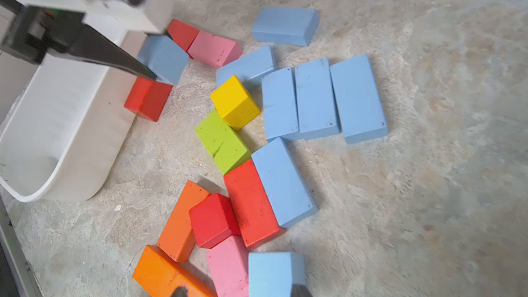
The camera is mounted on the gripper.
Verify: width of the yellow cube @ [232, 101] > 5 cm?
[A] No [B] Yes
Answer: [A] No
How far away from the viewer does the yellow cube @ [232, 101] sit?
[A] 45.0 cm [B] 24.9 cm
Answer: [B] 24.9 cm
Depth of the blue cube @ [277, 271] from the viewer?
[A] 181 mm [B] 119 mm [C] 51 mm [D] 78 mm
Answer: [A] 181 mm
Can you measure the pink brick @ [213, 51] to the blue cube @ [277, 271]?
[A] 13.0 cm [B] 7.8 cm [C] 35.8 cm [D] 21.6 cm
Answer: [D] 21.6 cm
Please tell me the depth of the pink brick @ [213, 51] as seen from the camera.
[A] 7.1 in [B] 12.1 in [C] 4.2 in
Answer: [B] 12.1 in
